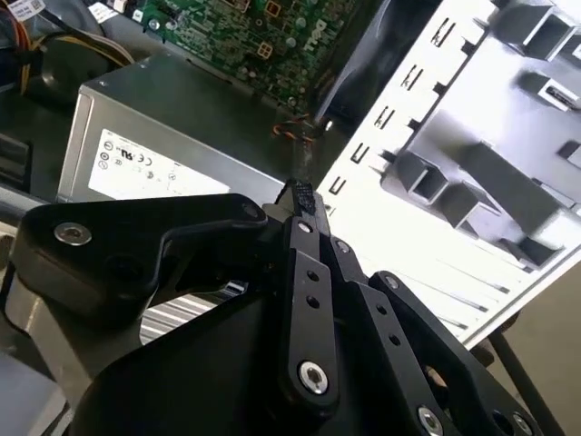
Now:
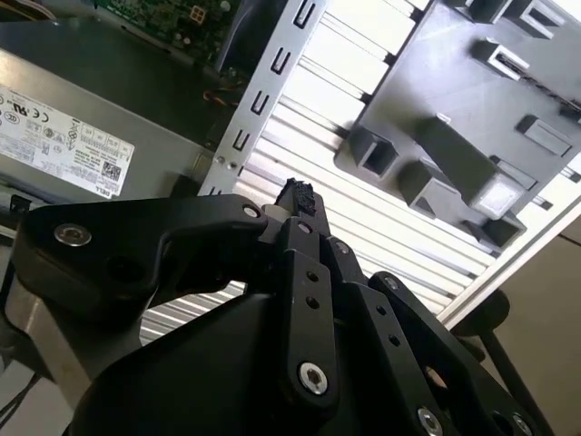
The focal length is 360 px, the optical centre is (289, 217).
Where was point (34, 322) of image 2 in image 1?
on the gripper
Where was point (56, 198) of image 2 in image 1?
hidden
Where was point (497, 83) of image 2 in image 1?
[541, 111]
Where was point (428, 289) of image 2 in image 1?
[461, 303]
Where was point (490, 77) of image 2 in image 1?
[535, 106]
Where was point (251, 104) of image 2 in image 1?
[351, 153]
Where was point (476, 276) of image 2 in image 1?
[508, 290]
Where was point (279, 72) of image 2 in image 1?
[381, 127]
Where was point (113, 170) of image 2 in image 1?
hidden
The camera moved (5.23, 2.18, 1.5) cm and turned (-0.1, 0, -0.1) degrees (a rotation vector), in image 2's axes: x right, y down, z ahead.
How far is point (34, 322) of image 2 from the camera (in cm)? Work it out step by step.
Match in image 1: it moves with the camera, so can't triangulate
Depth by eye ~ 6.8 cm
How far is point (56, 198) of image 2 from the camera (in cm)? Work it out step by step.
Match in image 1: hidden, so can't triangulate
Depth by eye ~ 22.5 cm
